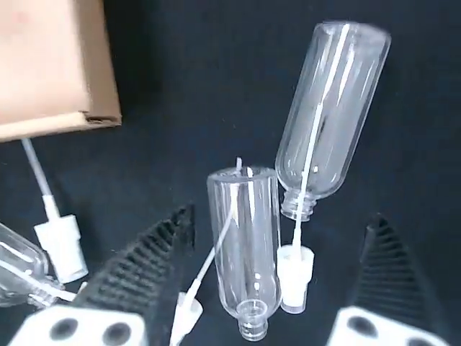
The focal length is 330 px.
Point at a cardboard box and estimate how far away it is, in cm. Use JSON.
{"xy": [58, 88], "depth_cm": 21.6}
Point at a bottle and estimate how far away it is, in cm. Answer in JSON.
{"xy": [346, 55], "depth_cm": 17.6}
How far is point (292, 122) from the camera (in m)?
0.197
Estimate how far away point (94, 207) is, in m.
0.227
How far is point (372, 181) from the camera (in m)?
0.217
